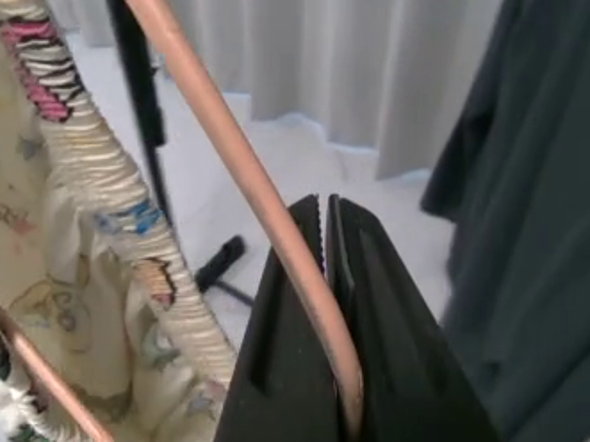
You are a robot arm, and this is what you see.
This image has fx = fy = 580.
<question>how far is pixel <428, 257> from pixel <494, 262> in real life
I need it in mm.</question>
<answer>I get 706mm.</answer>
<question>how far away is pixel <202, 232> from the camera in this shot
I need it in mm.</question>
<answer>I'd say 1422mm.</answer>
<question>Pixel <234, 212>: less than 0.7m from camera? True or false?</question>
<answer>false</answer>
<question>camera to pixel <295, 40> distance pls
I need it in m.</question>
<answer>1.530m.</answer>
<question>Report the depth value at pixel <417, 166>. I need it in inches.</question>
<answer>59.7in from the camera.</answer>
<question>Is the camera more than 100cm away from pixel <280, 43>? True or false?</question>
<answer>true</answer>
